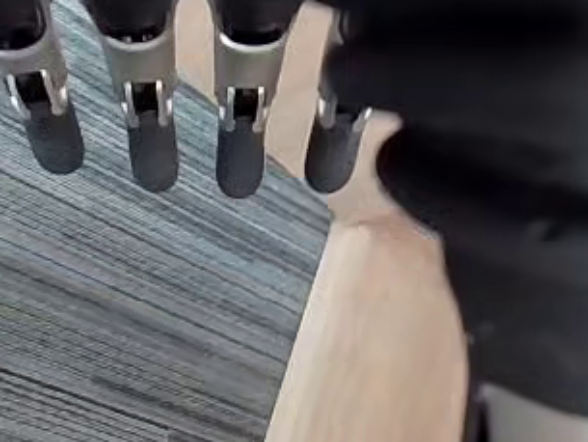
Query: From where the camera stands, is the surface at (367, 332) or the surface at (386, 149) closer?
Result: The surface at (386, 149)
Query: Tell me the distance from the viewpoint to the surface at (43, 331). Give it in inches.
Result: 22 inches
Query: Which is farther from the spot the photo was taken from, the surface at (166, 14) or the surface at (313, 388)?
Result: The surface at (313, 388)
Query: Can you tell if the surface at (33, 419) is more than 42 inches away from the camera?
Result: No
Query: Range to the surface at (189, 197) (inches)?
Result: 27 inches
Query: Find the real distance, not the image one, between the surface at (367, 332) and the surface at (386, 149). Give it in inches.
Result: 25 inches
